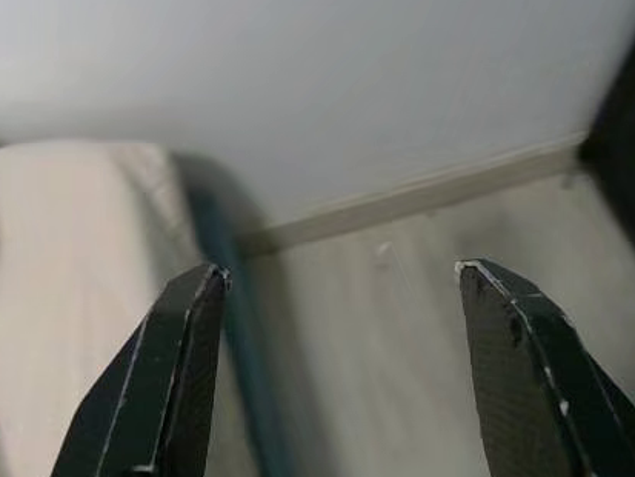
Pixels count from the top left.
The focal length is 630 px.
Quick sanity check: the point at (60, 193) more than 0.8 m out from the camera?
no
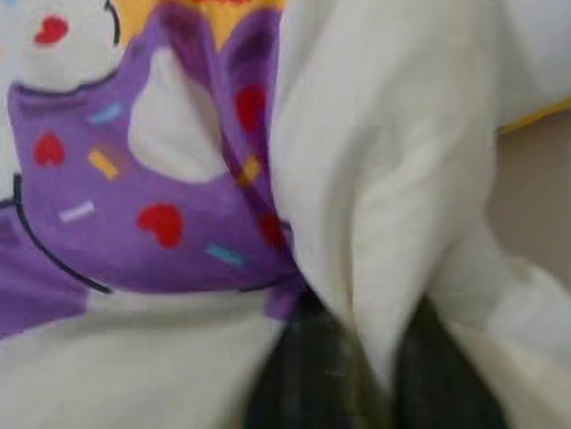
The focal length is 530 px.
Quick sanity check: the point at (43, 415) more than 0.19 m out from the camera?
no
